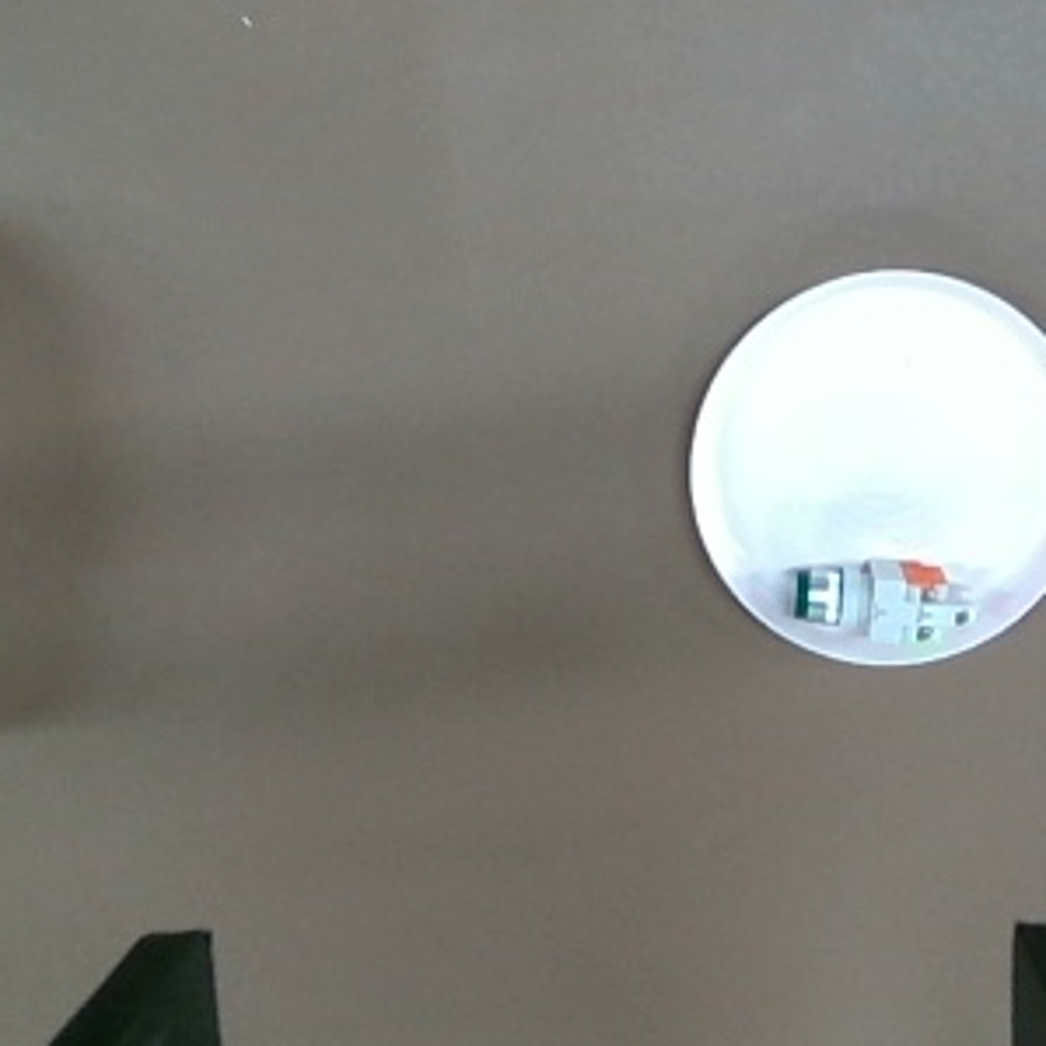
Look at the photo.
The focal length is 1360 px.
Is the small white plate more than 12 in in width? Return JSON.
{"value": false}

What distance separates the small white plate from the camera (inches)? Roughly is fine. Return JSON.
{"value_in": 25}

